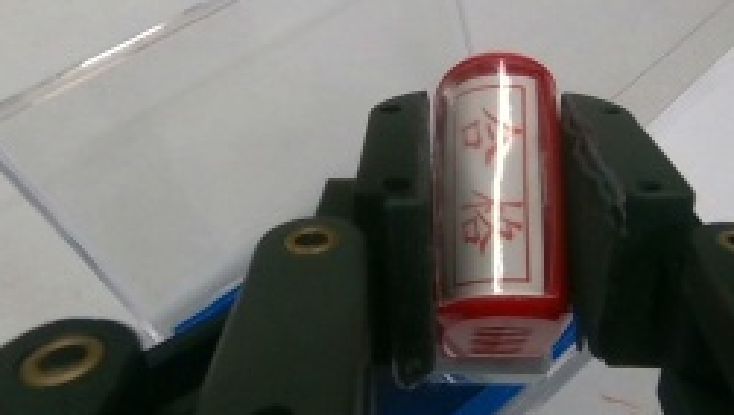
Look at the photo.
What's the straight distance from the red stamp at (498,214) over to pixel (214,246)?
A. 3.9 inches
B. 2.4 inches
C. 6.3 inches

C

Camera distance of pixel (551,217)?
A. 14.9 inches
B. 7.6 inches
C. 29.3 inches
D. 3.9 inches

D

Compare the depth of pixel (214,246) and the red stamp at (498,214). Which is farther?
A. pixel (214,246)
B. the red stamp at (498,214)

A

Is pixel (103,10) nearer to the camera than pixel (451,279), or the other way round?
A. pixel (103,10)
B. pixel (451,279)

B

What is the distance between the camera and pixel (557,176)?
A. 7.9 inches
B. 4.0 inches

B

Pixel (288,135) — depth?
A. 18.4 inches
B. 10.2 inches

B

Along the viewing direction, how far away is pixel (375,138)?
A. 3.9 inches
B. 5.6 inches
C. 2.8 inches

A

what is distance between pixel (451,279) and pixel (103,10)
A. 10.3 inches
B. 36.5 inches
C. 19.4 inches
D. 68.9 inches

A

